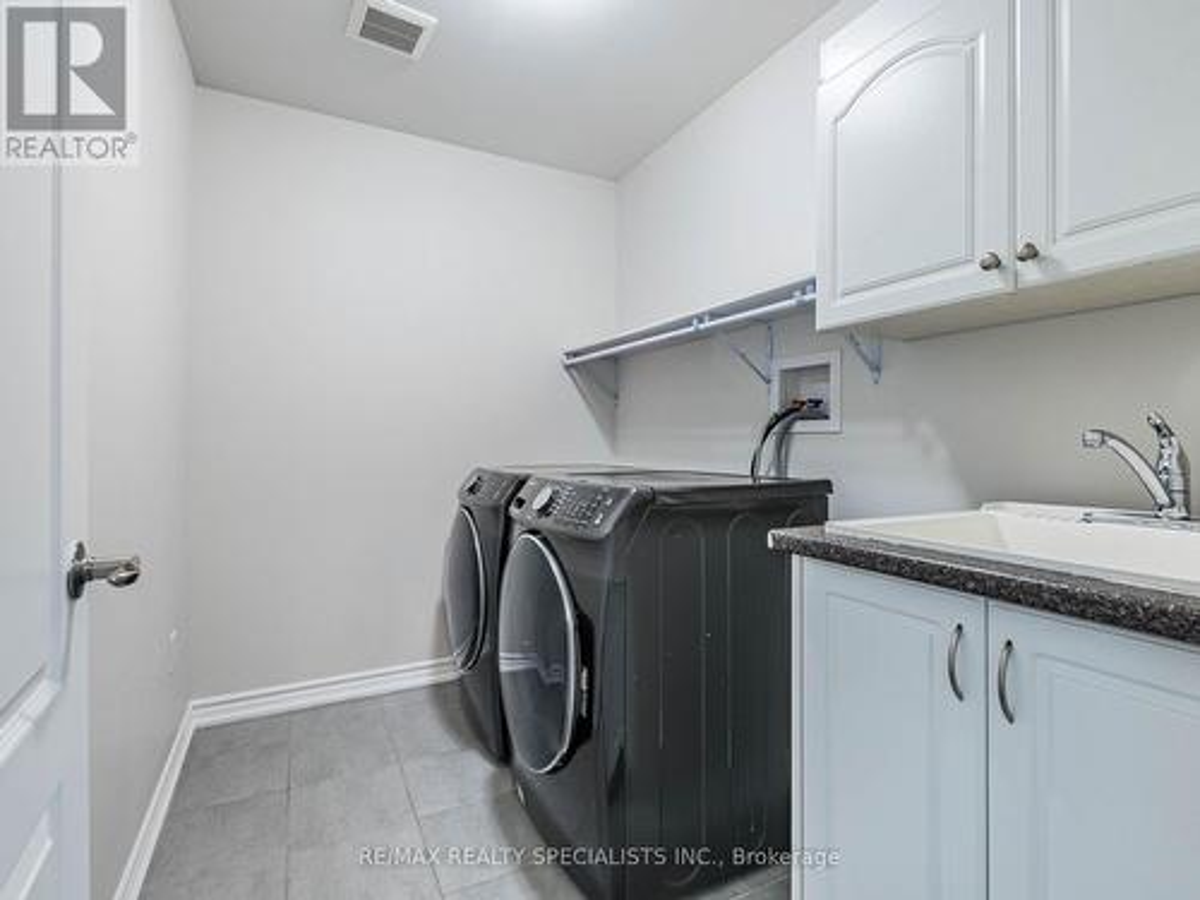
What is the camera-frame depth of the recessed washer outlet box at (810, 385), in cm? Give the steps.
Opposite edges: (808, 354), (808, 433)
True size across the line of sight ≈ 26.7 cm
Size in the image = 433 - 354 = 79 px
Focal length ≈ 590 px
Depth = focal length · true size / size in the image = 590 · 26.7 / 79 = 199.4 cm
